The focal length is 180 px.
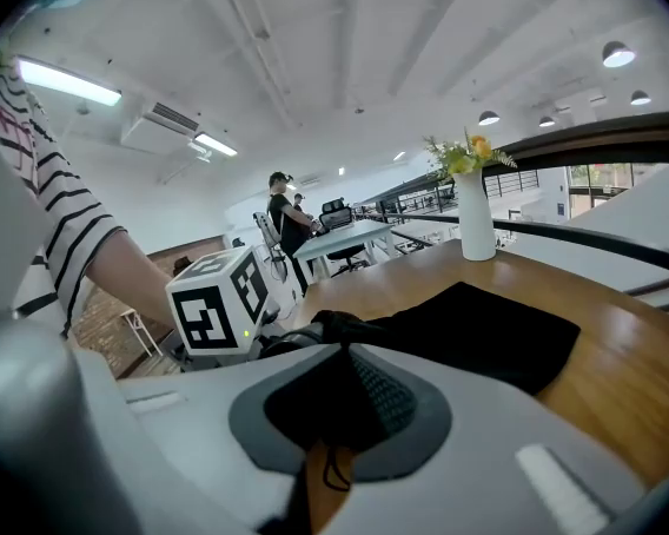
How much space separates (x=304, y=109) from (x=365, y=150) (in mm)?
1734

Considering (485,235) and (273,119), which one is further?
(273,119)

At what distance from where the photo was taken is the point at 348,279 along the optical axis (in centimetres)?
61.1

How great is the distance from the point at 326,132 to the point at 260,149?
1695mm

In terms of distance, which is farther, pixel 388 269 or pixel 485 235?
pixel 388 269

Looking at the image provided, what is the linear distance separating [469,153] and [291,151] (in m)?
4.659

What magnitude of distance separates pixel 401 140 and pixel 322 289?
475.6 centimetres

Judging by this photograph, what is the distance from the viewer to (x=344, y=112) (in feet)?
11.103

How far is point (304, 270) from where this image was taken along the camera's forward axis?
1513 mm

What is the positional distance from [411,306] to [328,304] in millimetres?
225

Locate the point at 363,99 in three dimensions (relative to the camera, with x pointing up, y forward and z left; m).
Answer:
(3.761, 3.039, -0.593)

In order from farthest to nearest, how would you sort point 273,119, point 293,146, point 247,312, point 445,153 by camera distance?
point 293,146 > point 273,119 > point 445,153 > point 247,312

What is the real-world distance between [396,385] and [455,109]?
589.7cm

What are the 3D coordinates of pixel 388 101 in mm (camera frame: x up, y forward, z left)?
(3923, 3158, -1219)

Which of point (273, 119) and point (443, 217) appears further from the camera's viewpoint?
point (273, 119)

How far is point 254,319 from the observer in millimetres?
157

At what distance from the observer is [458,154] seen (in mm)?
333

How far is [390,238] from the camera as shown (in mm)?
1408

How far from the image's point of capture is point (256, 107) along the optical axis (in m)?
2.664

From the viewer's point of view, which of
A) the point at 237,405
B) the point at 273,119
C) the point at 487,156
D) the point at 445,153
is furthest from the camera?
the point at 273,119

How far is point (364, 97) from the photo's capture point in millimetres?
2966

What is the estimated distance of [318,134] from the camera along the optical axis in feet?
12.110

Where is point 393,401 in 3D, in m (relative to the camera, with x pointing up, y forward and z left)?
(-0.060, 0.067, -0.025)
